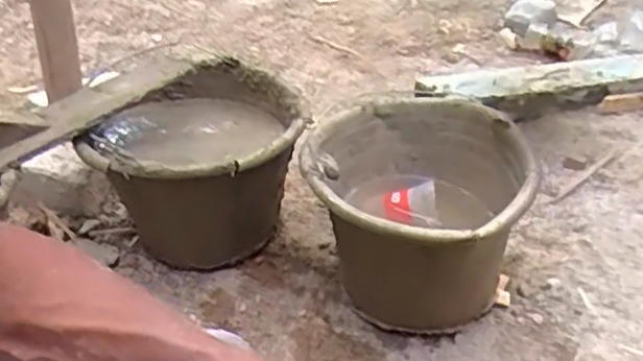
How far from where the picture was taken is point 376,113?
96.6 cm

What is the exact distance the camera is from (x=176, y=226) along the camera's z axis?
3.152 ft

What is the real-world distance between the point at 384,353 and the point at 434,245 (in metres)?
0.199

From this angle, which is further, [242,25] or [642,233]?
[242,25]

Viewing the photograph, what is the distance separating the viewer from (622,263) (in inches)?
38.67

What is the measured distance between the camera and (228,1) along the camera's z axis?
75.82 inches

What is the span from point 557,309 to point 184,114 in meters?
0.600

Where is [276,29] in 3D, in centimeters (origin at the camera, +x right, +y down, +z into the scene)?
(-11.4, -37.9, 170.8)

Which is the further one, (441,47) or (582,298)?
(441,47)

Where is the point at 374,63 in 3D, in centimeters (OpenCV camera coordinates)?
(11.7, -26.1, 151.0)

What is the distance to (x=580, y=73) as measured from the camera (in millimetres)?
1287

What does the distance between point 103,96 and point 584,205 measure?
74.2 cm

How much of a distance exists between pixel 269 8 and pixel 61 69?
922 mm

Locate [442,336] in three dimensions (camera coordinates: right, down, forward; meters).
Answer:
(0.152, 0.197, 0.857)

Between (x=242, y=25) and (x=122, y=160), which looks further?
(x=242, y=25)

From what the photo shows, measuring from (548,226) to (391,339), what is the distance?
1.124 feet

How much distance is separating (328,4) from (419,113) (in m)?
1.044

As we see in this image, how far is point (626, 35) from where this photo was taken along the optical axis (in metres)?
1.575

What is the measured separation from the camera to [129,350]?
367mm

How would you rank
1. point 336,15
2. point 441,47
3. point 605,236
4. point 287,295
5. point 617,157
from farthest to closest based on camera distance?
point 336,15, point 441,47, point 617,157, point 605,236, point 287,295

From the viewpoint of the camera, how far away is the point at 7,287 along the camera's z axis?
372 millimetres

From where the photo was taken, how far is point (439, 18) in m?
1.768

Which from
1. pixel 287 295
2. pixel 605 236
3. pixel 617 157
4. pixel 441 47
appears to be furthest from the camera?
pixel 441 47
